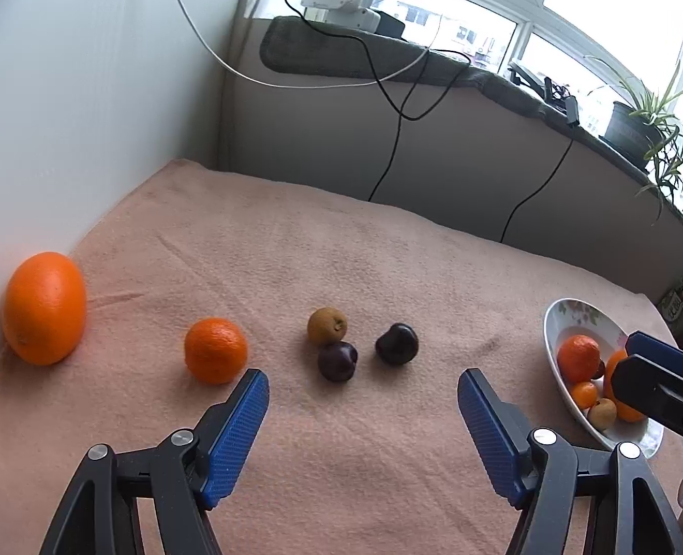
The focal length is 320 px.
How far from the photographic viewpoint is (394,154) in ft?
1.44

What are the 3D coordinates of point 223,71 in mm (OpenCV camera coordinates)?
(-180, -304, 376)

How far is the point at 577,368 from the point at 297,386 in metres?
0.22

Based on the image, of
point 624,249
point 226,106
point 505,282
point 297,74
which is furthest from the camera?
point 624,249

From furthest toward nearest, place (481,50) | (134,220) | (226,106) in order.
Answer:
(481,50) → (226,106) → (134,220)

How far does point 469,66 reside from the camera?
355 mm

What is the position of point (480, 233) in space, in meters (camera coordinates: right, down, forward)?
(0.237, -0.078, 0.506)

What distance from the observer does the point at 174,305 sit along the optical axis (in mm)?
197

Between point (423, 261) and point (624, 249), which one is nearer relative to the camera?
point (423, 261)

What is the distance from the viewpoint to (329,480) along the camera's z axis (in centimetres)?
13.8

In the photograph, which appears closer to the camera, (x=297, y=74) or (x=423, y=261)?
(x=423, y=261)

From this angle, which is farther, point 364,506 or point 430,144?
point 430,144

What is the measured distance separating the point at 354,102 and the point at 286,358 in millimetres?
365

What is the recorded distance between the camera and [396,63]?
35.8cm

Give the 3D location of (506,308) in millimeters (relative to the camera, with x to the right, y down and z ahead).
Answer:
(156, 28, 273)

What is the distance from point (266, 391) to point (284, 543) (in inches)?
3.14

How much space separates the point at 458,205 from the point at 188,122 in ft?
1.37

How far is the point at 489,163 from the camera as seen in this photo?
0.43 metres

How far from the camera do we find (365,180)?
0.47 meters

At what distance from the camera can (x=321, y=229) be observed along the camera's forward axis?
29.3cm

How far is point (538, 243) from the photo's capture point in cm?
50.4

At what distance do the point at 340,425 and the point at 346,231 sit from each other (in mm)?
187

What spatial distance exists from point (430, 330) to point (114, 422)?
0.22 m
